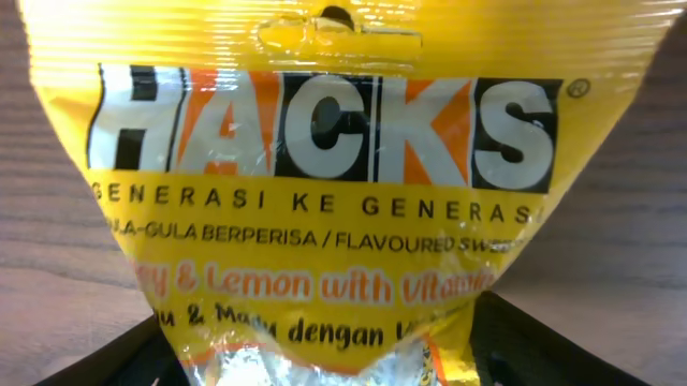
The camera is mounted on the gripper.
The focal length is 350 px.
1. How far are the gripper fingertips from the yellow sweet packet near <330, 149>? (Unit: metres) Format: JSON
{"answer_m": 0.052}
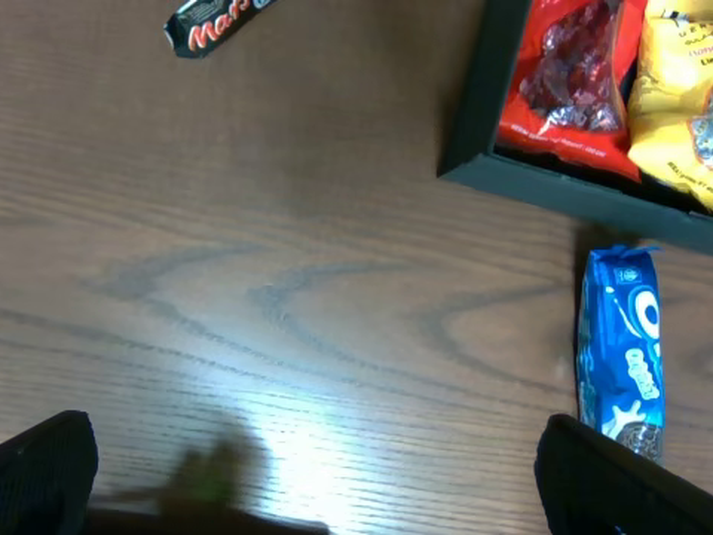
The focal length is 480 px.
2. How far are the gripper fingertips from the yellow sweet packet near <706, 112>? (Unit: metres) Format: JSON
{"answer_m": 0.321}
